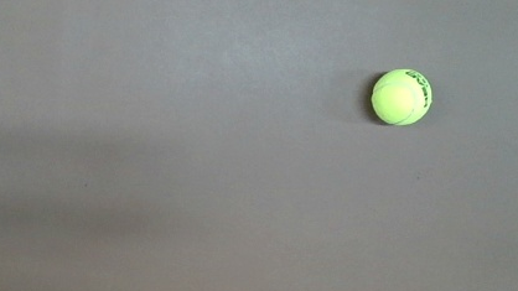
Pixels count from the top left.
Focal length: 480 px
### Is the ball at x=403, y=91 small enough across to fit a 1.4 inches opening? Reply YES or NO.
NO.

